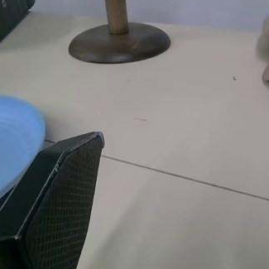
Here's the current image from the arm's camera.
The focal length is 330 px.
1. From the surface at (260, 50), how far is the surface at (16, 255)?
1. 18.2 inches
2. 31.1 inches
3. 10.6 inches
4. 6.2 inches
1
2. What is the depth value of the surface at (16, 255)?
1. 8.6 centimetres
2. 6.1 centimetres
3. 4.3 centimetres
2
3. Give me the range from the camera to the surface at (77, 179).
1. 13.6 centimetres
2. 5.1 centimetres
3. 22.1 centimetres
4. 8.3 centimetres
4
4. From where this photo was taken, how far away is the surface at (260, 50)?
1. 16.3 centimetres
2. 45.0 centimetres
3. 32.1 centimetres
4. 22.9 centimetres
2
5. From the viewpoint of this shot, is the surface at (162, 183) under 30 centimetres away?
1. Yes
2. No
1
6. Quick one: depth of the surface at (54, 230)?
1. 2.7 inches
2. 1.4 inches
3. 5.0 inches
1
